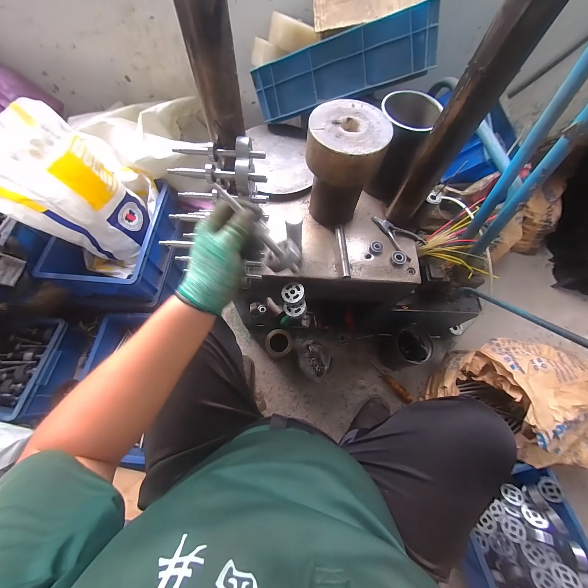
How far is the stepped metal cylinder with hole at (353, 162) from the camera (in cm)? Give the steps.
Edges: (363, 101), (314, 219)
Physical span across the line of sight ≈ 27.3 cm
Span in the image = sqrt((363 - 314)^2 + (219 - 101)^2) = 128 px
Focal length ≈ 250 px
Depth = focal length * physical span / span in the image = 250 * 27.3 / 128 = 53.3 cm
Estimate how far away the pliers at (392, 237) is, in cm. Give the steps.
Edges: (371, 219), (424, 242)
Physical span across the line of sight ≈ 14.2 cm
Span in the image = sqrt((424 - 371)^2 + (242 - 219)^2) = 58 px
Depth = focal length * physical span / span in the image = 250 * 14.2 / 58 = 61.2 cm
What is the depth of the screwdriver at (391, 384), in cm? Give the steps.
Edges: (371, 361), (412, 401)
Physical span across the line of sight ≈ 20.6 cm
Span in the image = sqrt((412 - 371)^2 + (401 - 361)^2) = 57 px
Depth = focal length * physical span / span in the image = 250 * 20.6 / 57 = 90.4 cm
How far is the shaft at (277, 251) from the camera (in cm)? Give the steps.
Edges: (216, 183), (296, 272)
Physical span across the line of sight ≈ 16.3 cm
Span in the image = sqrt((296 - 216)^2 + (272 - 183)^2) = 120 px
Depth = focal length * physical span / span in the image = 250 * 16.3 / 120 = 34.0 cm
